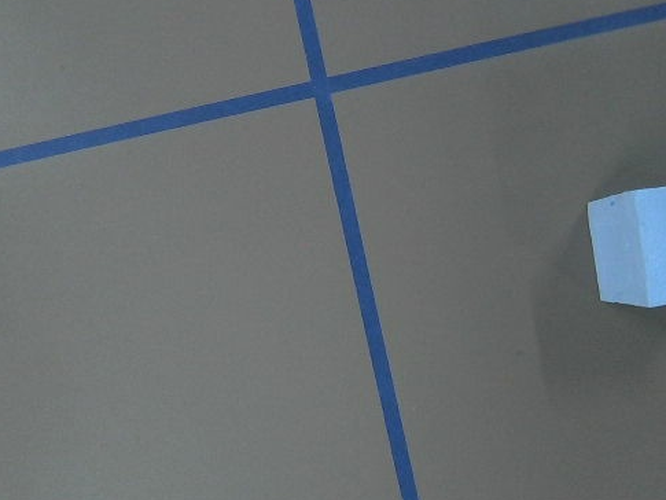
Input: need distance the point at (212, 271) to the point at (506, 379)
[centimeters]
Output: Roughly 19.1 cm in a straight line.
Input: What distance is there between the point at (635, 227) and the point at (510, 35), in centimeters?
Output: ~14.0 cm
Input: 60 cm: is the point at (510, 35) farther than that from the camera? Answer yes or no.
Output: No
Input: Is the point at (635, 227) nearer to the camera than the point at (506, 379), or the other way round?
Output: The point at (635, 227), it seems.
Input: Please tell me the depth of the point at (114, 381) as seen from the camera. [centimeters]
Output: Looks like 38.6 cm.
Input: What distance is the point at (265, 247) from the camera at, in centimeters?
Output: Somewhere near 38.8 cm.
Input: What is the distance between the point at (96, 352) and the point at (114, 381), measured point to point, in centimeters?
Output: My estimate is 2.1 cm.
